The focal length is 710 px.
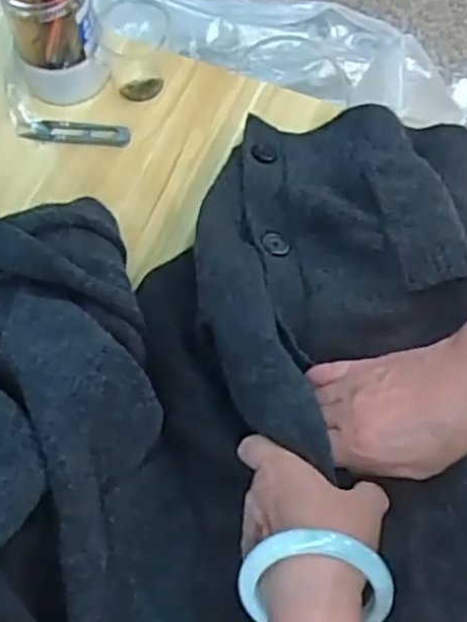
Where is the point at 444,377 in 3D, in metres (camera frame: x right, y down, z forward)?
(0.113, 0.036, 0.391)

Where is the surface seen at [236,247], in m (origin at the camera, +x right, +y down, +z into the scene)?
(0.002, -0.047, 0.519)

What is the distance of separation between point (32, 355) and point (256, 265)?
17.8 centimetres

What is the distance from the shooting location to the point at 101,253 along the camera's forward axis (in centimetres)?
51.5

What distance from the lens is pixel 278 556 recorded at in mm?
331

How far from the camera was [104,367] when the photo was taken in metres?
0.404

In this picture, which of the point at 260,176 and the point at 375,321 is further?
the point at 260,176

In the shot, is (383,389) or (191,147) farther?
(191,147)

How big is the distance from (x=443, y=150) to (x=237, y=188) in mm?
181

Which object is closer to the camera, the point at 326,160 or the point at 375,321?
the point at 375,321

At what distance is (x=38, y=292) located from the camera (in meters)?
0.488

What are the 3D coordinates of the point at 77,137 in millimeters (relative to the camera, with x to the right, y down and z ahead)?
(-142, -158, 637)

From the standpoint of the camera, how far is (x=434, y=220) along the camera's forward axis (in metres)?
0.528

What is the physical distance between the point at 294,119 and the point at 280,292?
0.192 meters

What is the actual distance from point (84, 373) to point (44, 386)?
24 mm

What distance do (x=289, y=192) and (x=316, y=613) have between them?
13.44 inches

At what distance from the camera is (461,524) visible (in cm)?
46.0

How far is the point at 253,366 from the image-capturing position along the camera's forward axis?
427 mm

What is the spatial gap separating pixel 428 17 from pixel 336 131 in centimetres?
117.7

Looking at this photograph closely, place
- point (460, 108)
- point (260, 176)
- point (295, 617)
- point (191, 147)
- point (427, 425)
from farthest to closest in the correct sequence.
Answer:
point (460, 108) → point (191, 147) → point (260, 176) → point (427, 425) → point (295, 617)

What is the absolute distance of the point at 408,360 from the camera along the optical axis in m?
0.419

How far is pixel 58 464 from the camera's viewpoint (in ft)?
1.230

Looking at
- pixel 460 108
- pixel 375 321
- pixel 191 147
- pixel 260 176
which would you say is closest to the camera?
pixel 375 321
